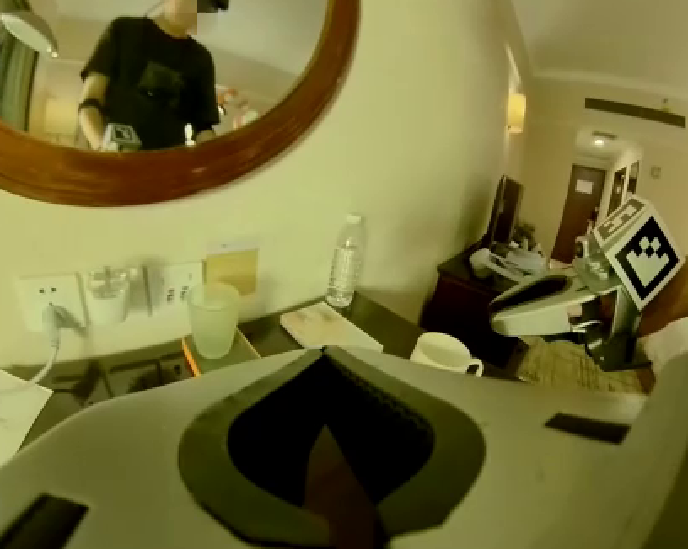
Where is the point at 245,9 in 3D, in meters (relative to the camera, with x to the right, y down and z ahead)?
(-0.145, -0.397, 0.238)

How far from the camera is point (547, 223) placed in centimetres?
322.0

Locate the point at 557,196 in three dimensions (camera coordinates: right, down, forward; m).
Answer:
(3.126, -0.981, 3.037)

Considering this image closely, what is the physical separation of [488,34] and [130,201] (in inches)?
71.50

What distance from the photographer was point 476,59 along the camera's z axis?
91.4 cm

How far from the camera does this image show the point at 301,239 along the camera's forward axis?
52.8cm

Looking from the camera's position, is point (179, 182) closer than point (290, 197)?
Yes

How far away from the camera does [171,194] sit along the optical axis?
286 millimetres

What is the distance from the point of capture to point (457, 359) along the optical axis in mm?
376

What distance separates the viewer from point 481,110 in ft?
3.717

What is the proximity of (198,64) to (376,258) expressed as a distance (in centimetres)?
66.9

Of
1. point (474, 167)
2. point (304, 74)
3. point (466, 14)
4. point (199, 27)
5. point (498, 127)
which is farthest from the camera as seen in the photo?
point (498, 127)

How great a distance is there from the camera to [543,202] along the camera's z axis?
3.121m

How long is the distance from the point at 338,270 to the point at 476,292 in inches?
33.55

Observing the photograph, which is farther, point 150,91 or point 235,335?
point 235,335

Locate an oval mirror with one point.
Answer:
(125,182)

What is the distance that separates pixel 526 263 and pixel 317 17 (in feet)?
4.450

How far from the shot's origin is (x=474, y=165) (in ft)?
4.173
